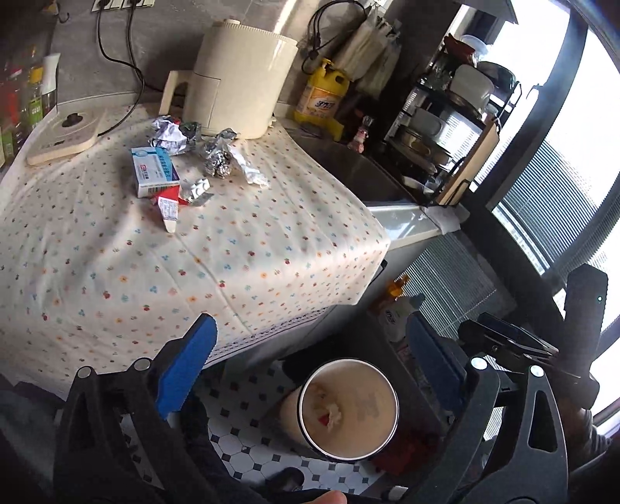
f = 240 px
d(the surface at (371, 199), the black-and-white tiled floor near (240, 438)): 1107 millimetres
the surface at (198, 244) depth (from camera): 261 millimetres
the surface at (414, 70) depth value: 626 millimetres
